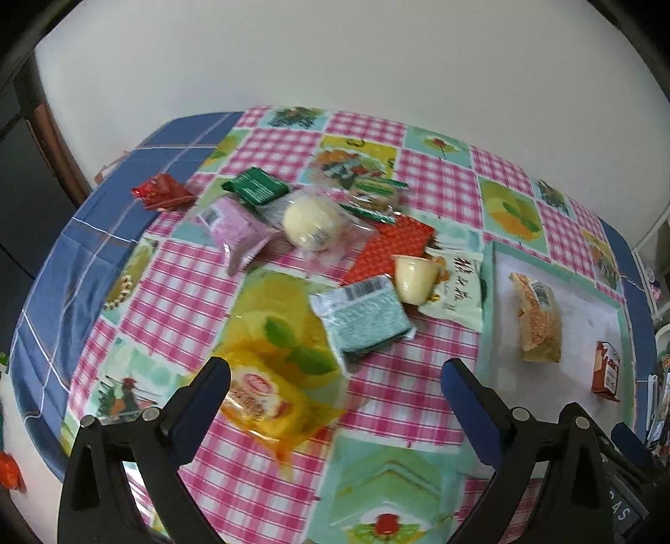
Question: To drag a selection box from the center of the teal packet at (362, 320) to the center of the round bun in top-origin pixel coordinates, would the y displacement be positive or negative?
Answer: negative

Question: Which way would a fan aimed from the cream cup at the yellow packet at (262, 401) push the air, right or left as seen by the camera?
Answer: left

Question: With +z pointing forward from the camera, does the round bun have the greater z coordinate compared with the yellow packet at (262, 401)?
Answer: yes

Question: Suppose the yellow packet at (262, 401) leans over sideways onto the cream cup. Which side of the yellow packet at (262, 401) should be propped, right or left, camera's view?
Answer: right

